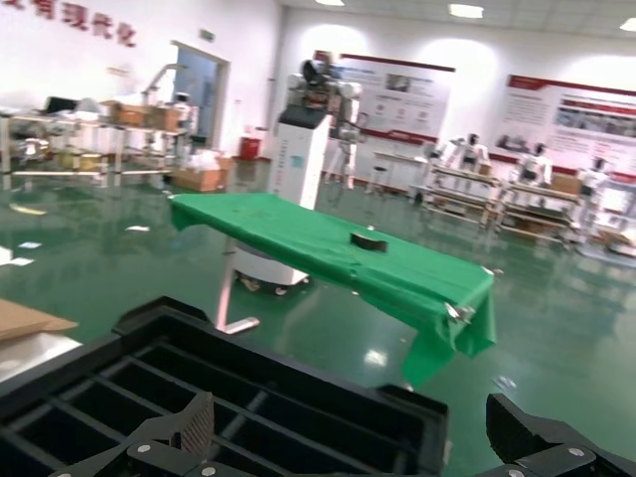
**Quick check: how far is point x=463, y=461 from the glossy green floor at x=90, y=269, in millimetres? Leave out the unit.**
2291

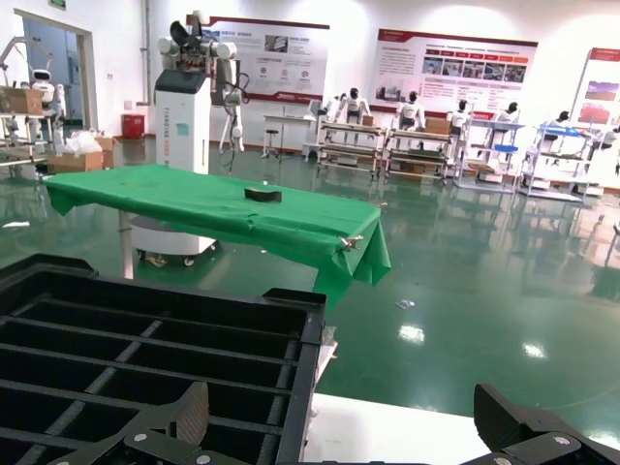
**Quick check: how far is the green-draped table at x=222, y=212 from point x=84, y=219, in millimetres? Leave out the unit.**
2869

